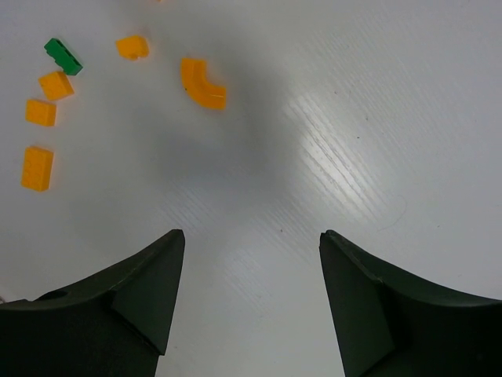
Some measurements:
(1) In a left-right mirrored copy of the photo, which side of the curved orange plastic brick at (209, 96) is the small orange brick at (56, 86) on, left or right?
Solution: Right.
(2) If someone said the camera shows the small orange brick at (56, 86) on the gripper's left, would you agree or disagree?
Solution: Agree.
